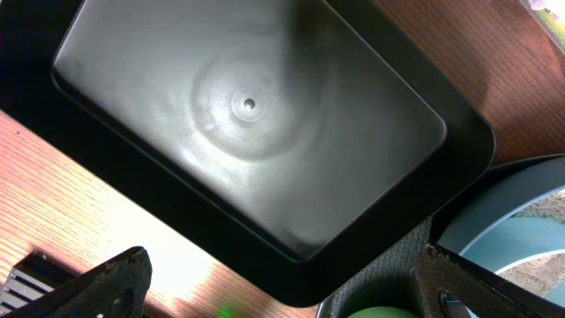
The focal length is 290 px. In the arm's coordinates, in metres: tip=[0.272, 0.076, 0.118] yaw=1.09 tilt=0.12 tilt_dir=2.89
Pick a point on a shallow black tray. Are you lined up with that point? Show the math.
Shallow black tray: pixel (298, 282)
Where the gripper would land: (288, 146)
Error right in the image ≈ 0.010 m
Error up in the image ≈ -0.111 m
Image right, in the arm's axes = (cos(yaw), sin(yaw)) = (cos(1.09), sin(1.09)) = (0.462, 0.887)
Image up, in the arm's axes = (-sin(yaw), cos(yaw)) = (-0.887, 0.462)
Move = error right × image right + error up × image up = 0.010 × (0.462, 0.887) + (-0.111) × (-0.887, 0.462) = (0.103, -0.042) m
New position = tip + move = (0.272, 0.076) + (0.103, -0.042) = (0.375, 0.034) m
Length of the move = √(0.103² + (-0.042)²) = 0.111 m
Lined up (within 0.02 m)? 0.111 ≥ 0.02, so no
